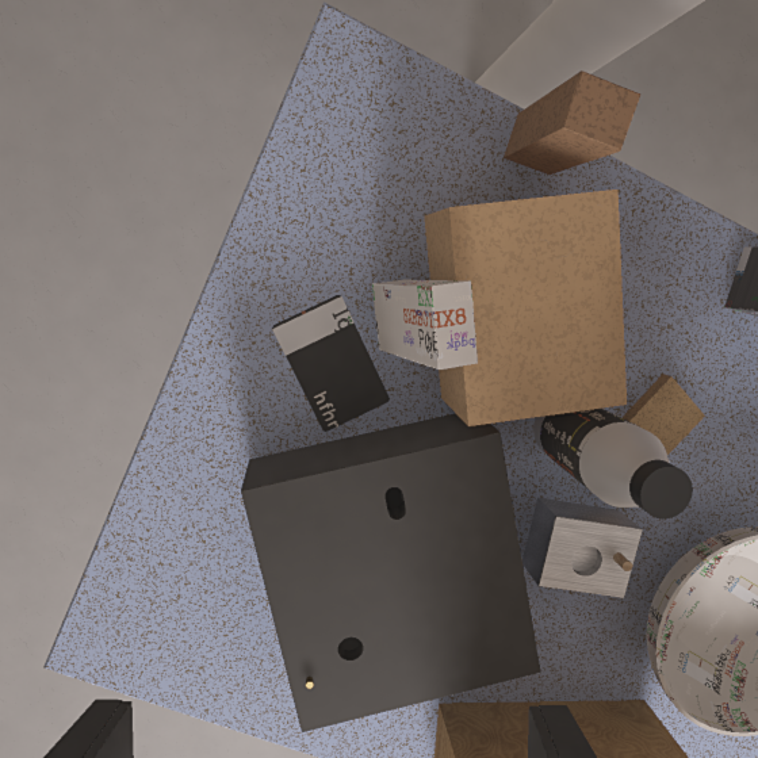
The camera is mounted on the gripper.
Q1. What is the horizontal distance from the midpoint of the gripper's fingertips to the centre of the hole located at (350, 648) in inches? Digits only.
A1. 7

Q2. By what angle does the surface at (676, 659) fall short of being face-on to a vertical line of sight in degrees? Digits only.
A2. 33

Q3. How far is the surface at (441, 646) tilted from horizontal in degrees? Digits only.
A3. 0

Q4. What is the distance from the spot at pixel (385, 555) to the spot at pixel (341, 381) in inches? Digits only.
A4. 5

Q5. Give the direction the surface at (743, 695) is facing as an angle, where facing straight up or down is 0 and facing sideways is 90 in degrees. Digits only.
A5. 48

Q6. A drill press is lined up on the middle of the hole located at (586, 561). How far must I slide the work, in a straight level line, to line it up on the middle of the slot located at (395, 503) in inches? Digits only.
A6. 6

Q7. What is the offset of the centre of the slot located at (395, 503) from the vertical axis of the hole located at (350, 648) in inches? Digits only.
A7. 4

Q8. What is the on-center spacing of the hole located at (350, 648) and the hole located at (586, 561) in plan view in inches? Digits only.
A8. 7

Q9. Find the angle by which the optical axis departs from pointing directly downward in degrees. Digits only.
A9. 12

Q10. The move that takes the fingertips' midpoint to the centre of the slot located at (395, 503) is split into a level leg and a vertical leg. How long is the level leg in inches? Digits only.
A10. 3

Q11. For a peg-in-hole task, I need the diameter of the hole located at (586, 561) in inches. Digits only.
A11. 1

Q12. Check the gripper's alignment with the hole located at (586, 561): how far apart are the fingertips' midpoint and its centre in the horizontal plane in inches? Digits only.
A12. 9

